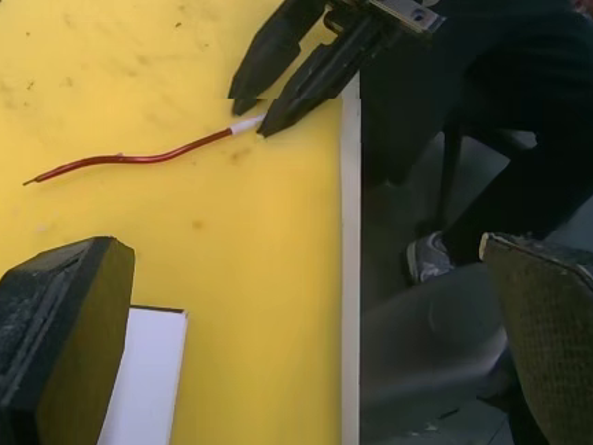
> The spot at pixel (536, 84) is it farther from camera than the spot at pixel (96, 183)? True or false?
True
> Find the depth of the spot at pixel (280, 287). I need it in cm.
Approx. 20.8 centimetres
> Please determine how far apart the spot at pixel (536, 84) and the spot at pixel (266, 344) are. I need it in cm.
Approx. 86.7 centimetres
